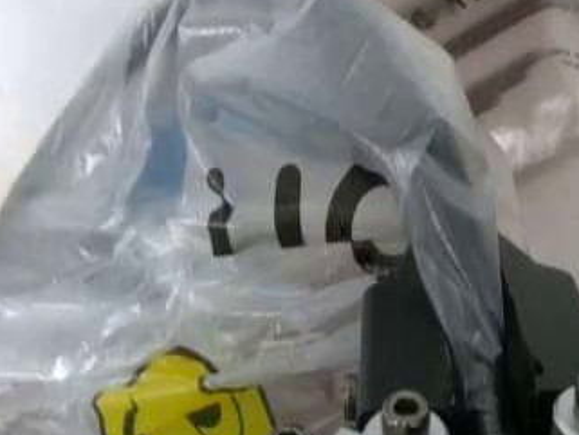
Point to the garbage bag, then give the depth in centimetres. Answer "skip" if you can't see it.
[460, 275], 11.0 cm
